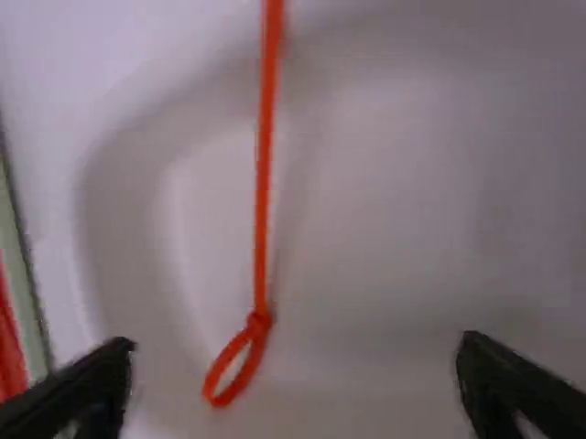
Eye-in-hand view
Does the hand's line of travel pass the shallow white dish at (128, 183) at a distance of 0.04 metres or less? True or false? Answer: False
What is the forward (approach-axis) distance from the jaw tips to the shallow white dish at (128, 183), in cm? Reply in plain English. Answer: The shallow white dish at (128, 183) lies ahead of the gripper tips, along the gripper axis, by 8.0 centimetres.
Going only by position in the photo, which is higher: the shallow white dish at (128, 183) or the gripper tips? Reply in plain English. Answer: The shallow white dish at (128, 183) is higher in the photo.
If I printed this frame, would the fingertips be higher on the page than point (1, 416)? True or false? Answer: True.
